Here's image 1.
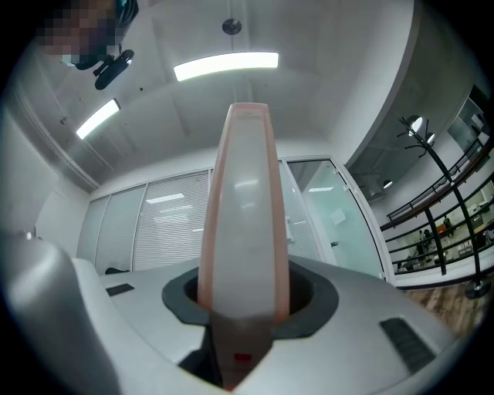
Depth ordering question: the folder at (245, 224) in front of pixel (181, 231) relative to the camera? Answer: Yes.
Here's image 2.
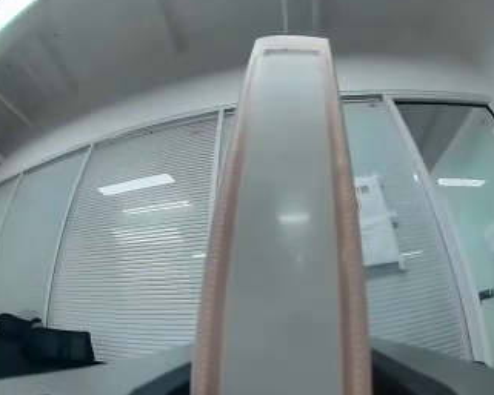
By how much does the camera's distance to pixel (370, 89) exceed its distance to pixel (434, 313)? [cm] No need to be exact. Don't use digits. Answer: Seventy-one centimetres.
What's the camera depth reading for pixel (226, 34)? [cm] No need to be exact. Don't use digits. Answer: Two hundred five centimetres.
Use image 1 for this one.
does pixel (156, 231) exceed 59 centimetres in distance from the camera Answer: Yes.
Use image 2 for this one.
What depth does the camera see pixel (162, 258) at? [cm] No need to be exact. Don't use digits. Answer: One hundred nine centimetres.
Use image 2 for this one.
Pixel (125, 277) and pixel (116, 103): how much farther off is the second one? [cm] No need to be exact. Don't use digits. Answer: Eighty-seven centimetres.
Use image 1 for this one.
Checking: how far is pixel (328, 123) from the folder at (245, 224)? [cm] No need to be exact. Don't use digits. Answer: Two hundred ninety centimetres.
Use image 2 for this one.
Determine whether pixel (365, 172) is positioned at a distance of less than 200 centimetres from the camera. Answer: Yes.
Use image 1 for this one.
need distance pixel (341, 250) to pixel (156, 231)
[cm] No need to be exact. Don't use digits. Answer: Two hundred eighty-three centimetres.
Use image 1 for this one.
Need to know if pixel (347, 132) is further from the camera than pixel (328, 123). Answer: No.
